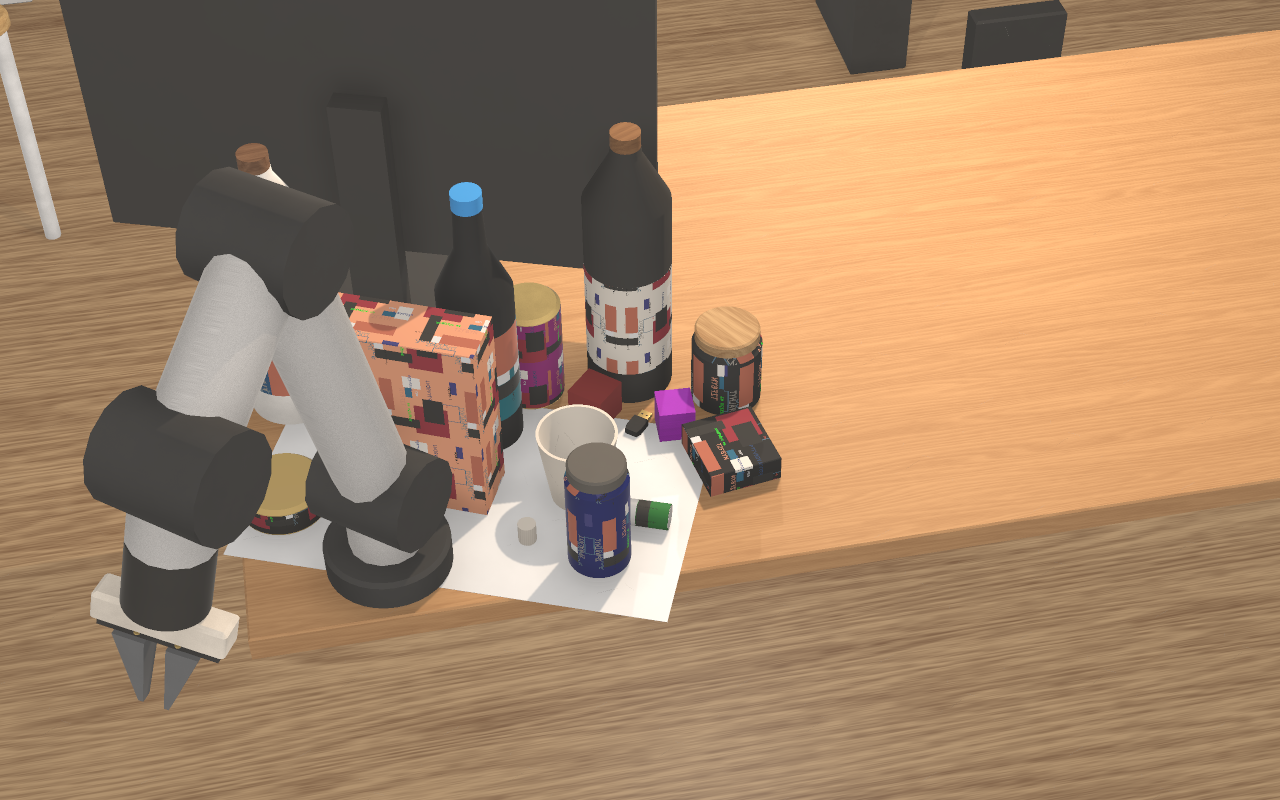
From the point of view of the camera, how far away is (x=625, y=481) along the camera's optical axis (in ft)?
5.972

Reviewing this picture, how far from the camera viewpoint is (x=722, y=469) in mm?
1949

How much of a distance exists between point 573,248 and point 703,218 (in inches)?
10.11

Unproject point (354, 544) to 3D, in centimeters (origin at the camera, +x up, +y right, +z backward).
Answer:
(-13.4, -26.5, -185.1)

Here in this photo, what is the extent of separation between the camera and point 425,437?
1.891 m

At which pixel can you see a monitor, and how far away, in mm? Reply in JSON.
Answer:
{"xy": [372, 113], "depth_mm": 1961}

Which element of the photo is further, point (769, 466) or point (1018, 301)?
point (1018, 301)

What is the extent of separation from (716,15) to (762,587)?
1559mm

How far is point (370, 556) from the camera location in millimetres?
1848

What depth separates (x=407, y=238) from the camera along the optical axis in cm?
210.0

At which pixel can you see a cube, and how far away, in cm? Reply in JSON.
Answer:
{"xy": [597, 392], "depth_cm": 201.4}

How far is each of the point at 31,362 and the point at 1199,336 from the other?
2.045 metres

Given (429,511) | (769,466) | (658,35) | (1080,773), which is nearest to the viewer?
(429,511)

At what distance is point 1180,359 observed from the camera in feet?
6.886

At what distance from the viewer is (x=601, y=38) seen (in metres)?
1.888

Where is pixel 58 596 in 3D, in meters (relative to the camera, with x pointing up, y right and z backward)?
(-0.294, -0.871, -2.990)

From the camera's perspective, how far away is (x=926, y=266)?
7.263 ft

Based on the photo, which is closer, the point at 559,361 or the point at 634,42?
the point at 634,42

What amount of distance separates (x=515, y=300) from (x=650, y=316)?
13.6cm
